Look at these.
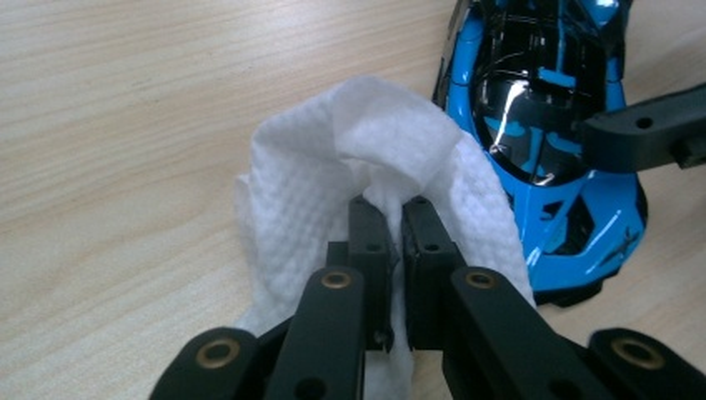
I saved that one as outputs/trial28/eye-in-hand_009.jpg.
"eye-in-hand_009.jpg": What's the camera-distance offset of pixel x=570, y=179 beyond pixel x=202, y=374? 5.8 cm
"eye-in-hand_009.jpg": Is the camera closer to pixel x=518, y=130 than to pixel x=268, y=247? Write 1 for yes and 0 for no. 0
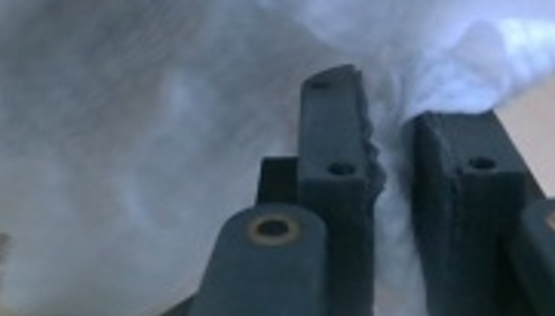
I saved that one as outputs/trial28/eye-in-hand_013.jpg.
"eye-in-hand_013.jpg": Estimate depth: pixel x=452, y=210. 7.5 cm
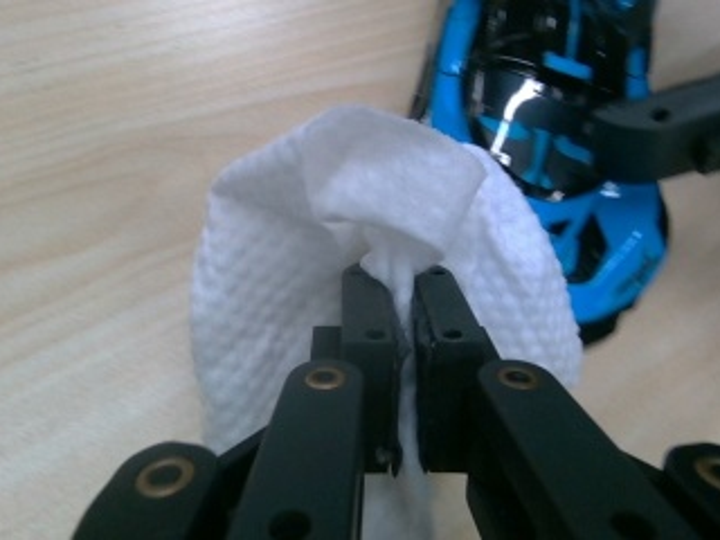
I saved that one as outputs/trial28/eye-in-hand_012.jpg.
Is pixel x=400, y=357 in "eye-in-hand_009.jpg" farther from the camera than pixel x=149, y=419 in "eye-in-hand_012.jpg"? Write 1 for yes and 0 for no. 0
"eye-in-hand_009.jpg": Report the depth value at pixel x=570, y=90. 11.0 cm
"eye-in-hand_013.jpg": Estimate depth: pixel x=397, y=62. 9.8 cm
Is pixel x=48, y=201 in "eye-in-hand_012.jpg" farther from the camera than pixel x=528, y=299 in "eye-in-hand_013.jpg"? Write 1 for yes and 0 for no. 1
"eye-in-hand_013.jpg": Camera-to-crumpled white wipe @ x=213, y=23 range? 10.2 cm
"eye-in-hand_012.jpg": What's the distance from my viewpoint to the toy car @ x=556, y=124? 12.1 cm
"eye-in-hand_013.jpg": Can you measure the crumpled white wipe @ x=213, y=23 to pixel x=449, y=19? 3.6 cm
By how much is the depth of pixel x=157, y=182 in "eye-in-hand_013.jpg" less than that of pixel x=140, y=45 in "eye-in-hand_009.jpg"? 2.9 cm
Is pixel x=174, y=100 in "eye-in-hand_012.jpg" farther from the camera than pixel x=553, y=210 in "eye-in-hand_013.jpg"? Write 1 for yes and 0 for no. 1
